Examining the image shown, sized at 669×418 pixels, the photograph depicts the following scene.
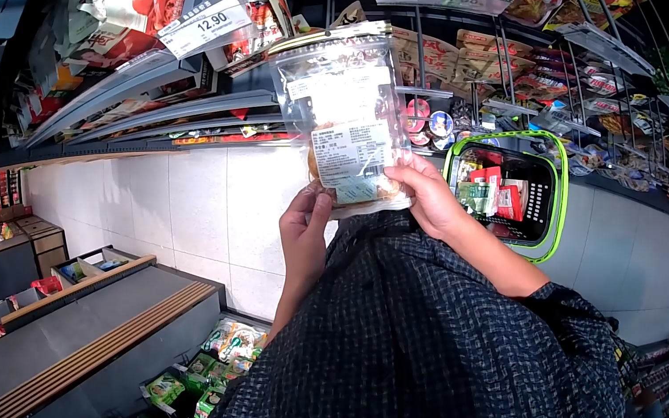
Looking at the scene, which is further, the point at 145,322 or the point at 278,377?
the point at 145,322

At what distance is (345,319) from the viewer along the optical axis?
0.953ft

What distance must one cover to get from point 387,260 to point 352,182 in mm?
106

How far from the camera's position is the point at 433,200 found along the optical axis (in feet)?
1.013

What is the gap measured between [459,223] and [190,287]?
72.61 inches

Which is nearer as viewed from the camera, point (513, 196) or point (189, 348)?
point (513, 196)

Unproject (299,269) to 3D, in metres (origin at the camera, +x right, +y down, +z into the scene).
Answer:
(-0.046, 0.081, 0.351)

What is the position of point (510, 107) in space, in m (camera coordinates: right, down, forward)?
(0.304, -0.177, 0.372)

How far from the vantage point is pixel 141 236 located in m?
2.079

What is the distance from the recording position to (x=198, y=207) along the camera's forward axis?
5.936ft

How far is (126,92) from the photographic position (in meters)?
0.421

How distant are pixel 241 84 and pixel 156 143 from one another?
134.3cm

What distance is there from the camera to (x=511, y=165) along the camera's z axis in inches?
46.37

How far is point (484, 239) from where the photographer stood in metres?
0.311

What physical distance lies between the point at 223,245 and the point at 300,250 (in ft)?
5.463

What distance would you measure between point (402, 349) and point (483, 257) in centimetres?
17.5

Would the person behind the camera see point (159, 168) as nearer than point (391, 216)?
No

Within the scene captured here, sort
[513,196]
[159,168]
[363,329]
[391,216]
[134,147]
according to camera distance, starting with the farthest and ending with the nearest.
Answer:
1. [159,168]
2. [134,147]
3. [513,196]
4. [391,216]
5. [363,329]

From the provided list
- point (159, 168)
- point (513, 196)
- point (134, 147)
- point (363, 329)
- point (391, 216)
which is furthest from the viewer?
point (159, 168)

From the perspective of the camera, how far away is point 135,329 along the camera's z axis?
3.282 feet

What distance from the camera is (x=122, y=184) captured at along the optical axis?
2.000m

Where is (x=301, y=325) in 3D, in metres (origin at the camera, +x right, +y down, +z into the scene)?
(-0.038, 0.139, 0.300)

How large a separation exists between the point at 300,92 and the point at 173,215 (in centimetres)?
200.1
